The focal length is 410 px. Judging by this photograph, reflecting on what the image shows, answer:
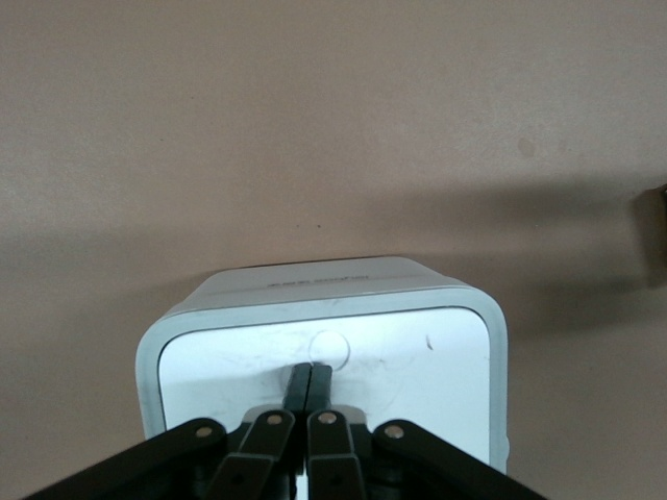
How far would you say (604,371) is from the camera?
30.2 cm

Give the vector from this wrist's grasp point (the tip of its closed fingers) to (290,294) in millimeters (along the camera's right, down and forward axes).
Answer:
(-9, -46, 5)

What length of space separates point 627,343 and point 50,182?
414 mm

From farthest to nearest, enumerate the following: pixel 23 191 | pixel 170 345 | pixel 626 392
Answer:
pixel 626 392, pixel 23 191, pixel 170 345

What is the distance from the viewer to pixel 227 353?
153 mm

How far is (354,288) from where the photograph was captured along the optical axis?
17.1cm

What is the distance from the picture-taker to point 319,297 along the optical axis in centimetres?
15.8

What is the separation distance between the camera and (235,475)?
0.087m

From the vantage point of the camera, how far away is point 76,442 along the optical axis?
0.270 metres

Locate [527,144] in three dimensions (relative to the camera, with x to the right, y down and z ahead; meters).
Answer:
(0.129, -0.075, 0.272)

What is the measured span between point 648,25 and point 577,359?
23.5 centimetres

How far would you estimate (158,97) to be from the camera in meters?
0.246

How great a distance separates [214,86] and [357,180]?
0.106m

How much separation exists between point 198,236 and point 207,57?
110 millimetres

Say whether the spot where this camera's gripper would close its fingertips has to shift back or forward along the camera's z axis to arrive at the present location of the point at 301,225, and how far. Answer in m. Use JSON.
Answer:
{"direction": "forward", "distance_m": 0.100}

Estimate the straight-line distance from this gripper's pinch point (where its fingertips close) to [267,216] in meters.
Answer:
0.135

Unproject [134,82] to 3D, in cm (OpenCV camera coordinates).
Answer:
(-12.2, -10.4, 24.3)

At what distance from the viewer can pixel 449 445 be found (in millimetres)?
105

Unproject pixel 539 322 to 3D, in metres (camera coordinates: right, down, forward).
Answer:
(0.147, 0.049, 0.291)

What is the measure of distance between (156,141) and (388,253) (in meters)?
0.164

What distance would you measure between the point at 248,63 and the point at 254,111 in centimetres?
2.9

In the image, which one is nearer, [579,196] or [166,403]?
[166,403]

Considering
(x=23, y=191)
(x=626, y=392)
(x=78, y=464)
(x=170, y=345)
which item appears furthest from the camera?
(x=626, y=392)

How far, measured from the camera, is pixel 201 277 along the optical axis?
26.3cm

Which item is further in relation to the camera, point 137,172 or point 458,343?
point 137,172

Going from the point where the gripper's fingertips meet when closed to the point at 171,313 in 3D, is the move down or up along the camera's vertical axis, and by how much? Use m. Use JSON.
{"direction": "up", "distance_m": 0.040}

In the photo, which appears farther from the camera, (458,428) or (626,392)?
(626,392)
